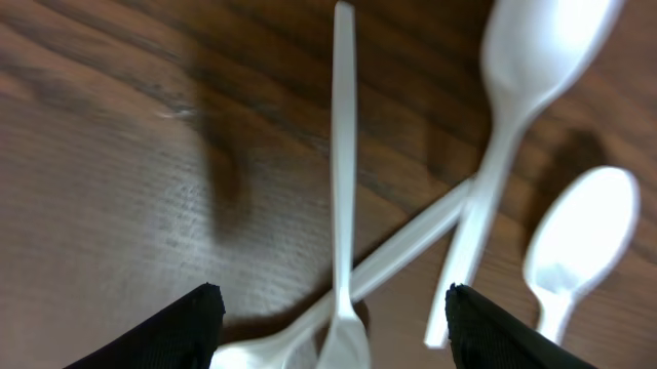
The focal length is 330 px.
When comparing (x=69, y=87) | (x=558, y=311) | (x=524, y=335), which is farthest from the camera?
(x=558, y=311)

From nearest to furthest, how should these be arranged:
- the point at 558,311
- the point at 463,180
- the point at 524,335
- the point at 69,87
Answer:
the point at 524,335 < the point at 69,87 < the point at 463,180 < the point at 558,311

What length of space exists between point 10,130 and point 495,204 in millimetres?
167

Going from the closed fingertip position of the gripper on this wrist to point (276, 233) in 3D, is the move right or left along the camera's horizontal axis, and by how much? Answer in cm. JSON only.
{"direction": "left", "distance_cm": 1.9}

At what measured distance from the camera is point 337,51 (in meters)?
0.105

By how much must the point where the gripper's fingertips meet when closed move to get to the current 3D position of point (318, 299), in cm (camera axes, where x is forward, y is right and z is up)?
(3.9, -0.4, -1.3)

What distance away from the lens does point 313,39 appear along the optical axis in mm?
103

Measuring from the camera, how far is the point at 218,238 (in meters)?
0.121

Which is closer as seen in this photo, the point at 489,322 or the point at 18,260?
the point at 489,322

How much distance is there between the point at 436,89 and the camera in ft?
0.371

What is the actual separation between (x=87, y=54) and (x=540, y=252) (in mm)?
172

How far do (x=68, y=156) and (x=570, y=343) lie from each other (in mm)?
226

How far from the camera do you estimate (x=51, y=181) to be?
0.353 feet

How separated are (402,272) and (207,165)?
0.280 feet

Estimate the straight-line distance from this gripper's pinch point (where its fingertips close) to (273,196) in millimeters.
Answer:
42

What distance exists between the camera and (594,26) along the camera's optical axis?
0.105 m

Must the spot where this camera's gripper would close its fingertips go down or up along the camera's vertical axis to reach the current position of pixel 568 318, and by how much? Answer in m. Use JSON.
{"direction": "down", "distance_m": 0.029}

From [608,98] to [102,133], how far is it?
0.580 ft

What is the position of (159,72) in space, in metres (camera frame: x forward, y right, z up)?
(0.101, -0.052, 0.034)

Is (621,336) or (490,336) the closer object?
(490,336)

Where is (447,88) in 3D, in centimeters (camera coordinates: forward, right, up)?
(11.3, 4.0, 3.3)

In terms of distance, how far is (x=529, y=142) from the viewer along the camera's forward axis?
0.124m

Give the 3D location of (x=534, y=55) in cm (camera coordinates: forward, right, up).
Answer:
(10.5, 6.5, 4.1)

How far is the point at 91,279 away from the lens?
0.120m

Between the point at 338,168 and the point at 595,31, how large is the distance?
9.4cm

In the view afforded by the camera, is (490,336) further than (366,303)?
No

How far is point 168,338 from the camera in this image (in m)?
0.067
